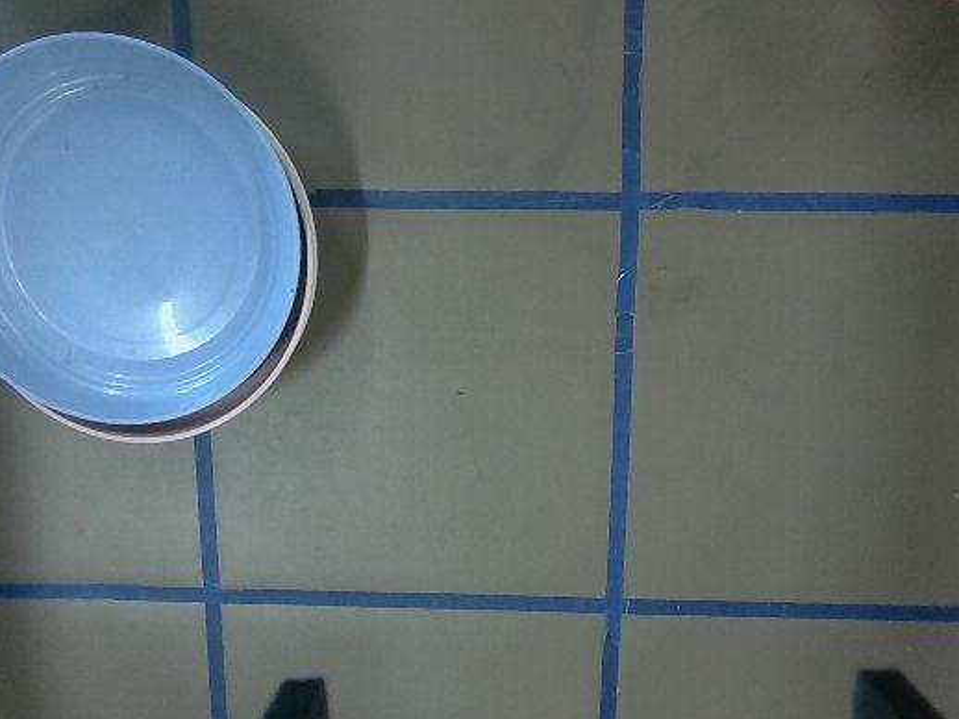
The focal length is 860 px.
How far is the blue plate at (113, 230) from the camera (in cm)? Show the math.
Physical size ≈ 19.8 cm
Edges: (113, 36), (113, 423)
Size in pixels = 423 - 36 = 387 px
Depth = focal length * physical size / size in pixels = 860 * 19.8 / 387 = 44.0 cm
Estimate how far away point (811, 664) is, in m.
0.522
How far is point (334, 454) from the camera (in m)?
0.506
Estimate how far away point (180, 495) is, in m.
0.513
